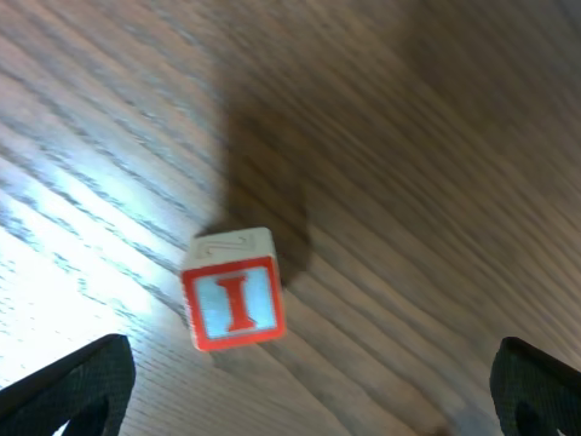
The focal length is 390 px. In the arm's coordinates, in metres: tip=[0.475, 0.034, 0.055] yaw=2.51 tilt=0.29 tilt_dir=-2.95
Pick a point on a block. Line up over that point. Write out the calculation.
Block: pixel (231, 286)
Spot straight below the gripper: (286, 297)
Error right in the image ≈ -0.018 m
Error up in the image ≈ 0.006 m
Image right, in the arm's axes = (cos(yaw), sin(yaw)) = (cos(2.51), sin(2.51)) = (-0.807, 0.590)
Image up, in the arm's axes = (-sin(yaw), cos(yaw)) = (-0.590, -0.807)
Move = error right · image right + error up · image up = -0.018 · (-0.807, 0.590) + 0.006 · (-0.590, -0.807) = (0.011, -0.015) m
Goal = tip + move = (0.475, 0.034) + (0.011, -0.015) = (0.486, 0.019) m
Distance to move = √(0.011² + (-0.015)²) = 0.019 m
Lined up before the move (within 0.02 m)? 0.019 < 0.02, so yes
